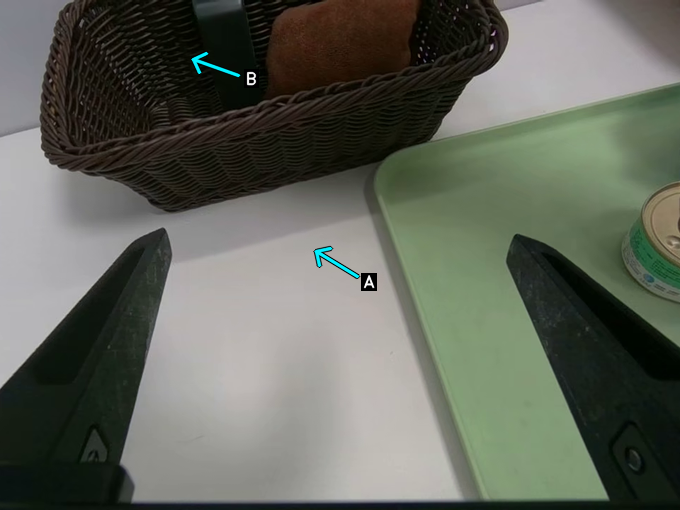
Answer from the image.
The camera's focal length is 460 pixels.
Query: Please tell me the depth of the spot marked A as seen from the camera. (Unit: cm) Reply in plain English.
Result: It's roughly 32.7 centimetres from the lens.
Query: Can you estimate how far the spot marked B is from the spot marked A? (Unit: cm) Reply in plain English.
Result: My estimate is 22.5 centimetres.
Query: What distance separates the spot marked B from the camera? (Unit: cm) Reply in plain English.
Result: It's roughly 40.5 centimetres from the lens.
